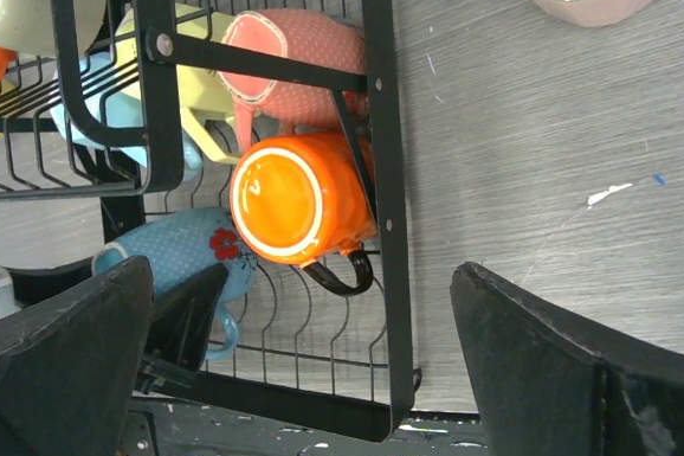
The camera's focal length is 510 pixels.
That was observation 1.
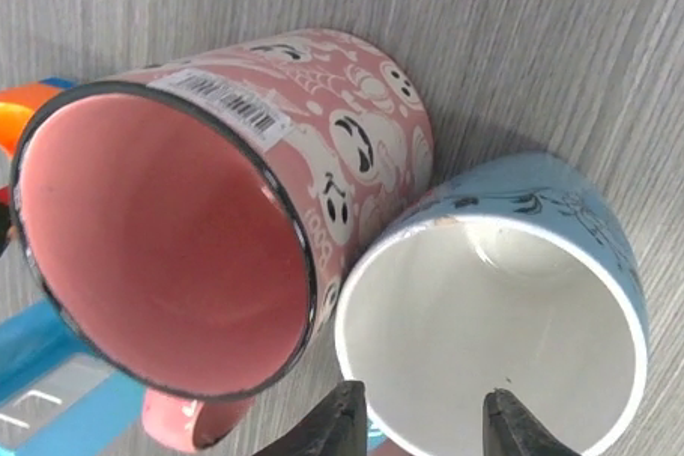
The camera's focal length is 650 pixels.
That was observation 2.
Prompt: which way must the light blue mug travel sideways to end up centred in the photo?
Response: Left.

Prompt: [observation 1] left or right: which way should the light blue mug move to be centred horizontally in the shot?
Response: Right.

